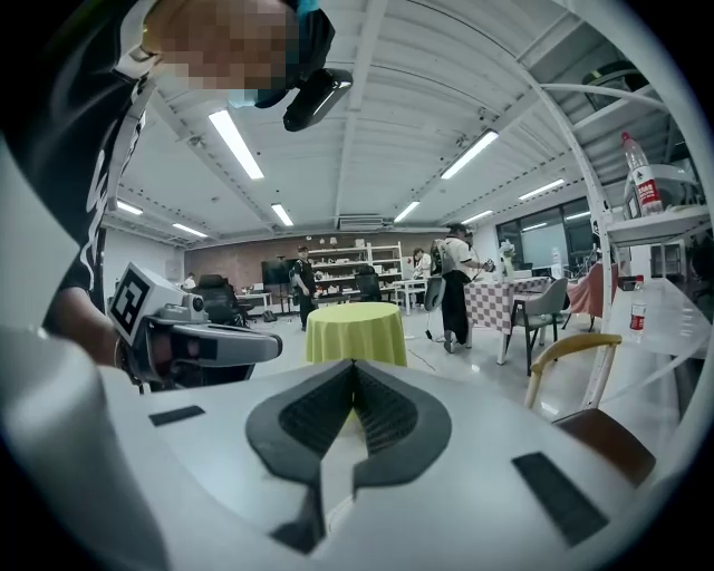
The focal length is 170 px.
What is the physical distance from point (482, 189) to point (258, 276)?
272.51 inches

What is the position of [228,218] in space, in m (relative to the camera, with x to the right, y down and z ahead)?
(-3.556, -1.758, 3.866)

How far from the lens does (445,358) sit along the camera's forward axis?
5.269ft

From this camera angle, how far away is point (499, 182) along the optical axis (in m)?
2.99

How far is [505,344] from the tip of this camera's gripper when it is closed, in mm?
1838

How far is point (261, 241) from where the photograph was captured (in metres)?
5.11

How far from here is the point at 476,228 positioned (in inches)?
195.30

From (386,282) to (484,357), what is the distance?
394.1 centimetres

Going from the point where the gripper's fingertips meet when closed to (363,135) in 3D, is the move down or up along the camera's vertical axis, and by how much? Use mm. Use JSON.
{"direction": "up", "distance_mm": 2147}

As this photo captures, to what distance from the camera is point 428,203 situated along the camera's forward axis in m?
4.40

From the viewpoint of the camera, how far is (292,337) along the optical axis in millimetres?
2916

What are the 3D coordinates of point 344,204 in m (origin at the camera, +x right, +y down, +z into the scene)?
(-0.331, -2.035, 4.245)

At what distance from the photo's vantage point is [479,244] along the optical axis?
16.170ft

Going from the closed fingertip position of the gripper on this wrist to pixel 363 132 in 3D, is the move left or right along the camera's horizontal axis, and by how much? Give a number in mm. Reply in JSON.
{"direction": "right", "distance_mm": 97}

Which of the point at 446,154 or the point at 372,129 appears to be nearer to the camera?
the point at 372,129

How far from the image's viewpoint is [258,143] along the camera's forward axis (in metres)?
1.80

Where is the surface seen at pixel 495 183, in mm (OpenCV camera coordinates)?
(3349, -2363, 3048)

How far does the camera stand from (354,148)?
225.9cm

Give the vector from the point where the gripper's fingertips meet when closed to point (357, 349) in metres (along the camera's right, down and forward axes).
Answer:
(0.011, 0.291, 0.713)

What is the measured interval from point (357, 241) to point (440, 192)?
2.72 meters

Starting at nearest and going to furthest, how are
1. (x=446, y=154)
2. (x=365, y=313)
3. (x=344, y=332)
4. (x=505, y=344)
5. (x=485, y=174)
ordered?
(x=344, y=332) → (x=365, y=313) → (x=505, y=344) → (x=446, y=154) → (x=485, y=174)

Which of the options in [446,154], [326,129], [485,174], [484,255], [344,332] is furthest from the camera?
[484,255]

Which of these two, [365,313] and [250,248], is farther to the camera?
[250,248]

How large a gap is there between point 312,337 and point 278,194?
3557 millimetres

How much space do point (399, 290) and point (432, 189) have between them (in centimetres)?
269.8

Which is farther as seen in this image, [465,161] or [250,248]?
[250,248]

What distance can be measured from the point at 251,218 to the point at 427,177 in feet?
15.22
